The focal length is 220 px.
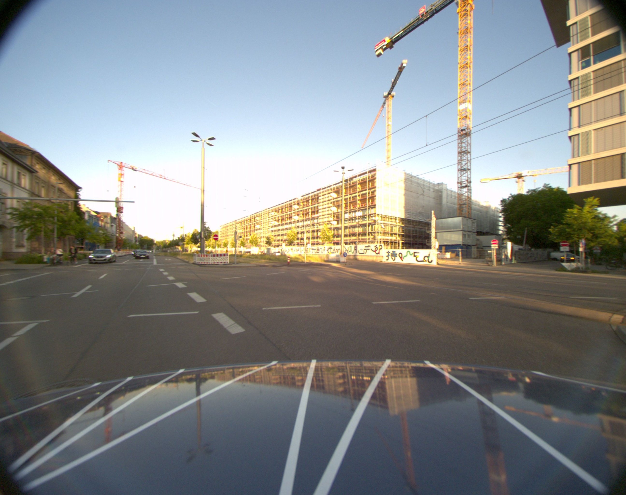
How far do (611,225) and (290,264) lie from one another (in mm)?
29430

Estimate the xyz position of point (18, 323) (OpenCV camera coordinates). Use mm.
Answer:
(-6721, 1661, 5006)

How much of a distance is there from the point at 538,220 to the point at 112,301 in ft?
299

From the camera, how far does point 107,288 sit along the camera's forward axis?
915 centimetres

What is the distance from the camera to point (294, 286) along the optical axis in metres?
9.66

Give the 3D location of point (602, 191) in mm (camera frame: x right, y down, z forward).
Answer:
(30267, -6129, 23042)

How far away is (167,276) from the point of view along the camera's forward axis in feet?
43.8

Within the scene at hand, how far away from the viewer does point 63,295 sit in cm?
783

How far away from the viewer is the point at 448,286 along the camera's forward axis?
1007cm

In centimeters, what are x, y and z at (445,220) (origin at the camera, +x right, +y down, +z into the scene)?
(2763, -619, 4634)

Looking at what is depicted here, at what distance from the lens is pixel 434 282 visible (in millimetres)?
11289

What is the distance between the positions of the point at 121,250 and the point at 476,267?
2683 inches

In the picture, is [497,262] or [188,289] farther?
[497,262]

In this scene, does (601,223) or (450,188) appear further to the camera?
(450,188)

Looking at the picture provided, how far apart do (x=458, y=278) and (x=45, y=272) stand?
2831 cm

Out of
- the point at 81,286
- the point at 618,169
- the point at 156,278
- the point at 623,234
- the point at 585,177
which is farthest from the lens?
the point at 585,177

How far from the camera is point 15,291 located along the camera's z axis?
28.1ft

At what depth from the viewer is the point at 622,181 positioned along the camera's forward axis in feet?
69.9

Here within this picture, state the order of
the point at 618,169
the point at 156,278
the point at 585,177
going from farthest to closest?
the point at 585,177
the point at 618,169
the point at 156,278

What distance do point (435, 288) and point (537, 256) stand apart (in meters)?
55.7

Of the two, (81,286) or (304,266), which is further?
(304,266)

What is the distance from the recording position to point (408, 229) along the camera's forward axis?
55.9 m

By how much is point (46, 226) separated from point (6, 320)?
29519 mm
